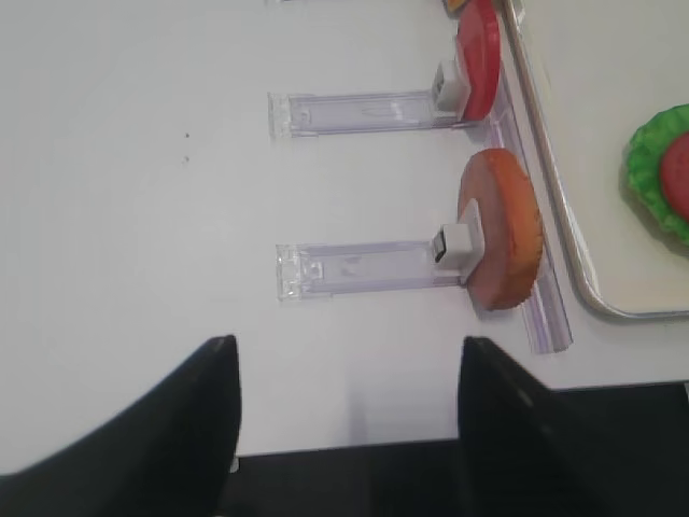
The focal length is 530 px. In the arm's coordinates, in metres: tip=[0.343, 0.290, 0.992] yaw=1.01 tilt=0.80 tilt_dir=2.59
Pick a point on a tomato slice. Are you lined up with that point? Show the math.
Tomato slice: pixel (479, 59)
Spot straight below the gripper: (346, 431)
Gap right in the image ≈ 0.091 m
Gap up in the image ≈ 0.228 m
Image right, in the arm's axes = (cos(yaw), sin(yaw)) = (cos(1.01), sin(1.01)) = (0.532, 0.847)
Image up, in the arm's axes = (-sin(yaw), cos(yaw)) = (-0.847, 0.532)
Move = gap right · image right + gap up · image up = 0.091 · (0.532, 0.847) + 0.228 · (-0.847, 0.532) = (-0.145, 0.198) m
New position = tip + move = (0.343, 0.290) + (-0.145, 0.198) = (0.198, 0.488) m
Length of the move = √((-0.145)² + 0.198²) = 0.245 m
Lined up (within 0.02 m)? 0.245 ≥ 0.02, so no
